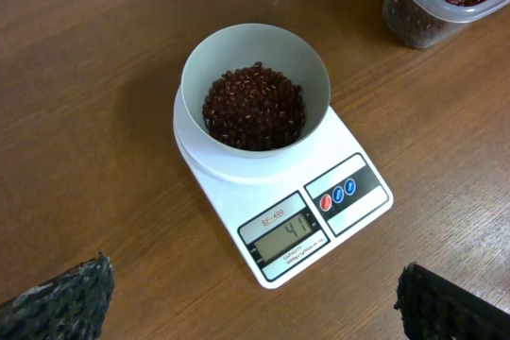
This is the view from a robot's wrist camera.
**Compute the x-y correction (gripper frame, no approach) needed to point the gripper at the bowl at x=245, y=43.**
left: 1.4 cm, up: 5.3 cm

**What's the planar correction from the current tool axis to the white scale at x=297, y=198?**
right: 3.4 cm, down: 7.6 cm

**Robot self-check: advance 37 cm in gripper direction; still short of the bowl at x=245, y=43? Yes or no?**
no

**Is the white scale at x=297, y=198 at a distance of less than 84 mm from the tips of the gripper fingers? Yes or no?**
no

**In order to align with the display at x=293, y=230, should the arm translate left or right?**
right

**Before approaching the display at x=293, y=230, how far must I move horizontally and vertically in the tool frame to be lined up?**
right: 3.0 cm, down: 9.9 cm

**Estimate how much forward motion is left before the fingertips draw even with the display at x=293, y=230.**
15.5 cm

